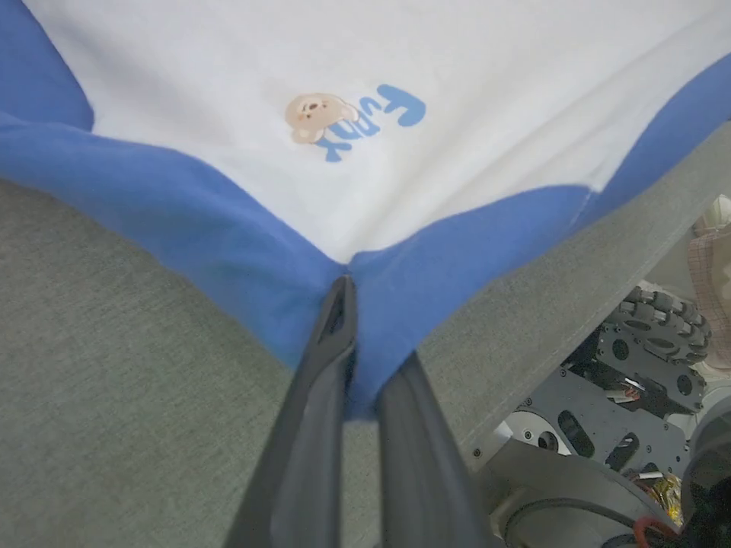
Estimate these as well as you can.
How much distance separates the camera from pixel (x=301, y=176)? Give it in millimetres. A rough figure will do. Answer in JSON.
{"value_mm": 163}
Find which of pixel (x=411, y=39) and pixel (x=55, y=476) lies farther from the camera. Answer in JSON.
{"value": "pixel (x=411, y=39)"}
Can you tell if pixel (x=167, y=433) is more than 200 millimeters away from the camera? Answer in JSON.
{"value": false}
